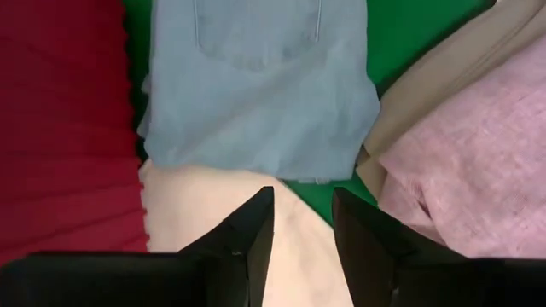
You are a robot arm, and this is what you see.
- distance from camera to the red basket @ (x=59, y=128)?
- around 0.218m
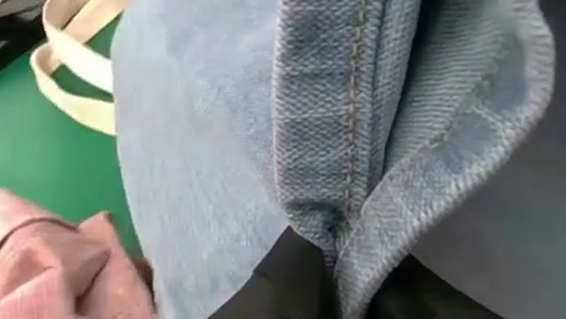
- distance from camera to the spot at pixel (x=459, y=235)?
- around 0.218m
